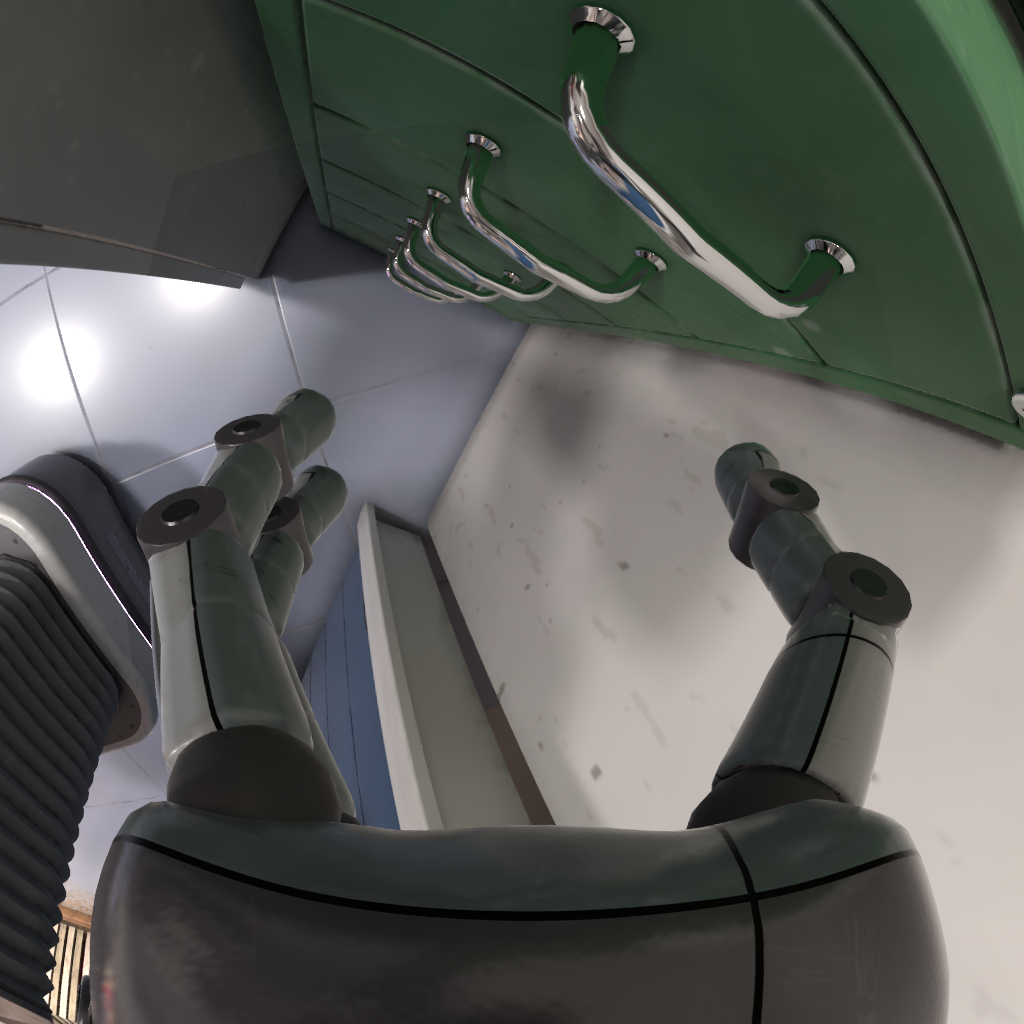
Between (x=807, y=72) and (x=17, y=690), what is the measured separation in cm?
75.6

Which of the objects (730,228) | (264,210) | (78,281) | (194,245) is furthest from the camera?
(78,281)

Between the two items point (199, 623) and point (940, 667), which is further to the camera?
point (940, 667)

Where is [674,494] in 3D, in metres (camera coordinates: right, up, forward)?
(0.133, 0.014, 0.391)

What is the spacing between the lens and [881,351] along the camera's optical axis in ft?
0.577

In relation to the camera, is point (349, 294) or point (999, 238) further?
point (349, 294)

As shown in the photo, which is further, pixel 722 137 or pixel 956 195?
pixel 722 137

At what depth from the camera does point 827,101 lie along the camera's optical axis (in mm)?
73

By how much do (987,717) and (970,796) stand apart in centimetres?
3.8

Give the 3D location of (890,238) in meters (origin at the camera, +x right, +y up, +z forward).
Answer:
(0.117, 0.085, 0.106)

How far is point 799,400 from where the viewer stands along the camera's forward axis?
308 mm

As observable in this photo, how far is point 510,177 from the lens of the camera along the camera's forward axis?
0.738ft

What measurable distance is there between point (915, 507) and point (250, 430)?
0.999 ft

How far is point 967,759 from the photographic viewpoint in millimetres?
142

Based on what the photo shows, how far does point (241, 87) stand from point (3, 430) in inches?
31.88

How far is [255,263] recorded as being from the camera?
1.888 ft

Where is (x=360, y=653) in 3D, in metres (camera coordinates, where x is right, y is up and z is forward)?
(-0.201, -0.187, 0.620)

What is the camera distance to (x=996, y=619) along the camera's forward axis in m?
0.154

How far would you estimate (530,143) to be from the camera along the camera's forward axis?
0.177 metres

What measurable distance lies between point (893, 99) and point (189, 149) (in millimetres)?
367

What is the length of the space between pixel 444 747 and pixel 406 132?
479 mm

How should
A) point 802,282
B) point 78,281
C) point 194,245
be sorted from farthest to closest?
point 78,281, point 194,245, point 802,282

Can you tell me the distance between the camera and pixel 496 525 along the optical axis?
0.649 metres
